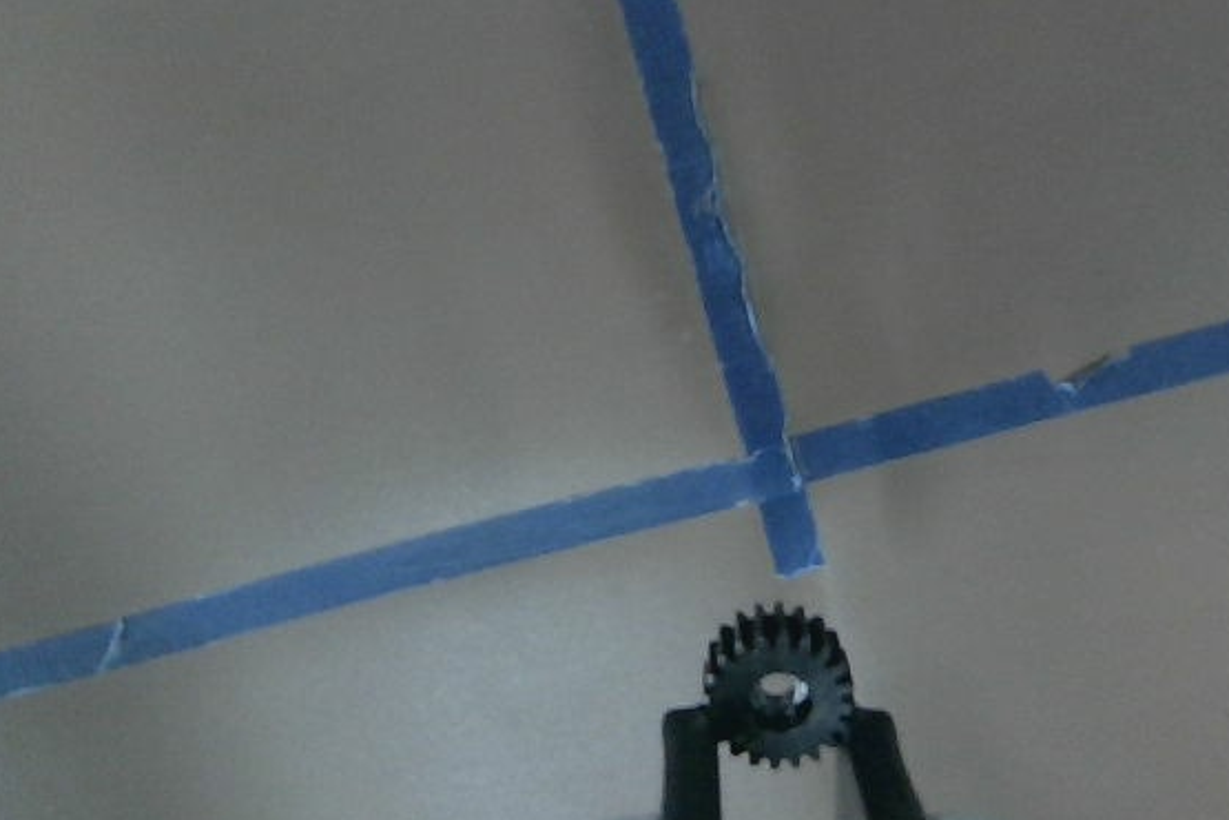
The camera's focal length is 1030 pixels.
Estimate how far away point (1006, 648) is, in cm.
20.8
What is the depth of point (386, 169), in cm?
18.9
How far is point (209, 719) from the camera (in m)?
0.213
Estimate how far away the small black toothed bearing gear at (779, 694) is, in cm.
14.8
